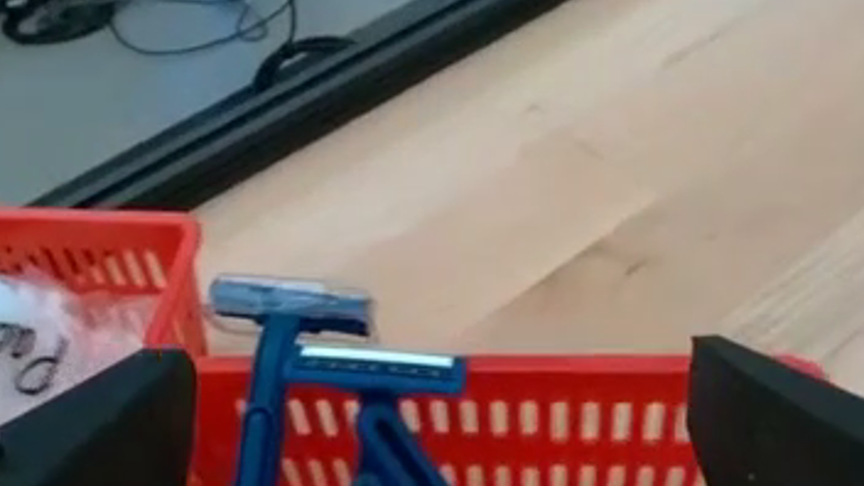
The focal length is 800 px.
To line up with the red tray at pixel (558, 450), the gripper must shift right.
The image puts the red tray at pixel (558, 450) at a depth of 0.191 m.
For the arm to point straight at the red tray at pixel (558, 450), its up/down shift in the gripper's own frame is 0.061 m down.
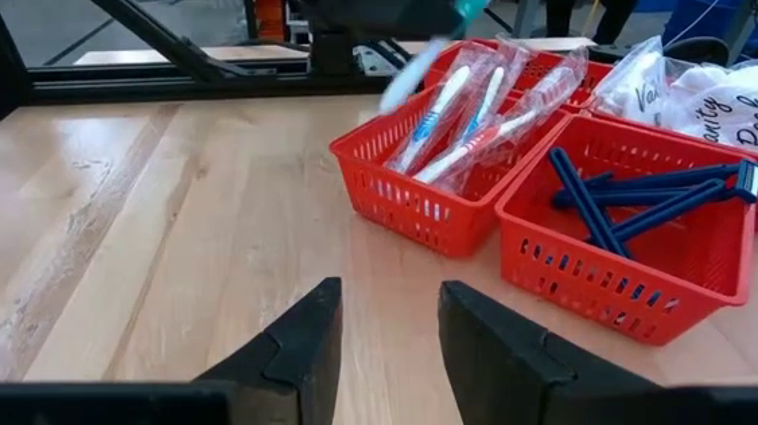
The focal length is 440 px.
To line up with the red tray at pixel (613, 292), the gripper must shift right.
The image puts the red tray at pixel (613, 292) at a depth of 0.218 m.
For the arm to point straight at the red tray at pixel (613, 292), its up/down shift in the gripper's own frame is 0.056 m down.
